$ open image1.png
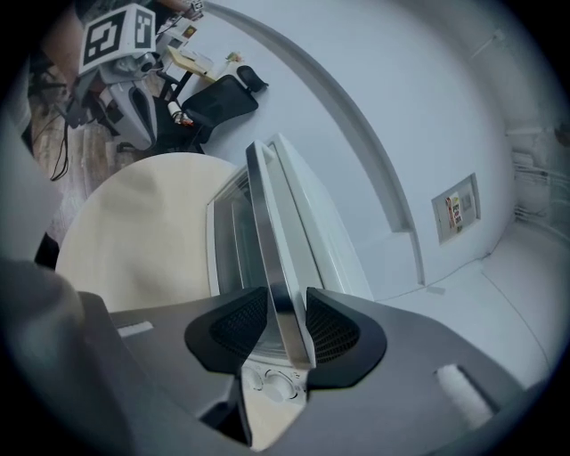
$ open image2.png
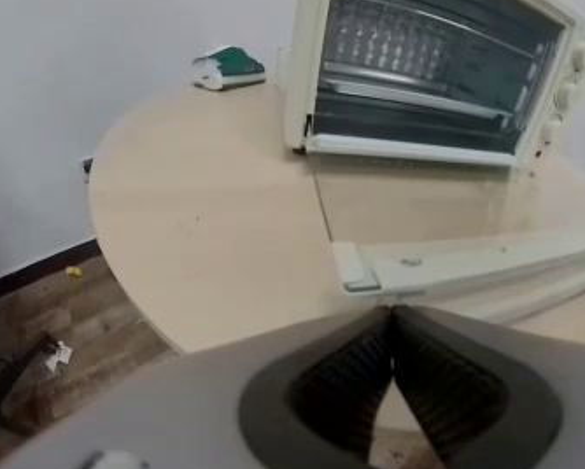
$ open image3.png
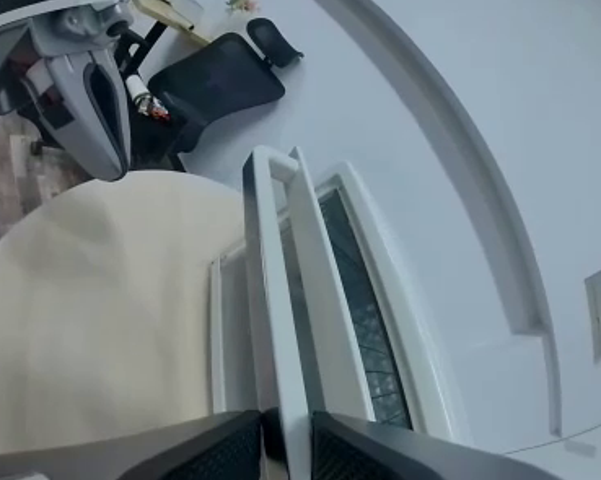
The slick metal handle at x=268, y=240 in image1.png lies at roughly 12.7 centimeters from the camera.
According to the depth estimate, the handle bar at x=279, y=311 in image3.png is 12.0 centimeters from the camera.
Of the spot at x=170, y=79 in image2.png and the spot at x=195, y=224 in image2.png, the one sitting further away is the spot at x=170, y=79 in image2.png.
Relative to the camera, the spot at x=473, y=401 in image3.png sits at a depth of 90.5 centimeters.
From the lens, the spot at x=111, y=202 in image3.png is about 30.1 centimeters away.
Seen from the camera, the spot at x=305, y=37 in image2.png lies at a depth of 20.4 centimeters.
